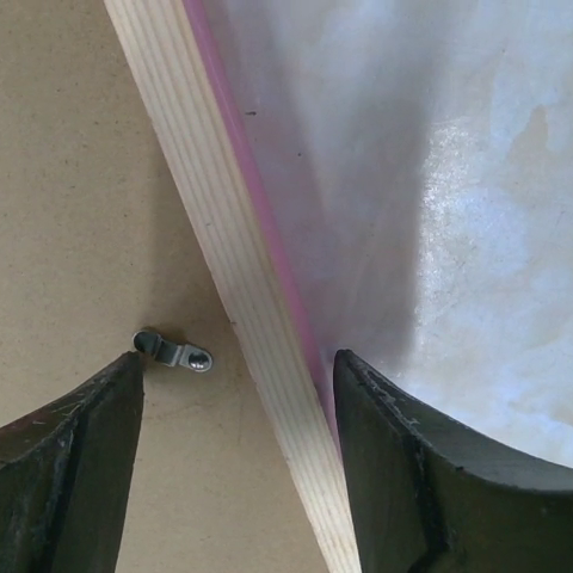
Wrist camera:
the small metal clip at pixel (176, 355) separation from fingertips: 1.8 cm
